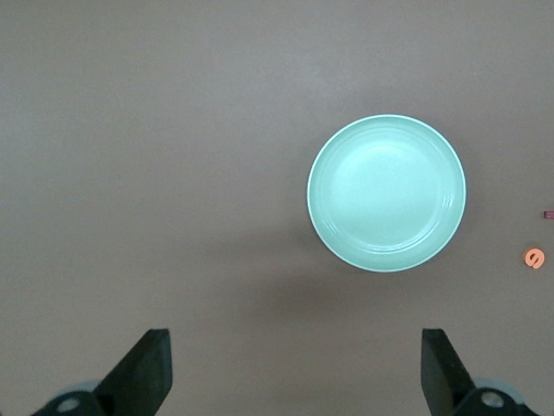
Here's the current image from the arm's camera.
Up-down offset from the TCP line to the green plate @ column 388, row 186, per the wrist camera, in centimeters? Don't use digits.

Two centimetres up.

The green plate is on the left or the right of the end effector?

Right.

Estimate how much forward motion is left before the fingertips draw level with the green plate. Measure in centimeters. Don't use digits.

Thirty-eight centimetres.

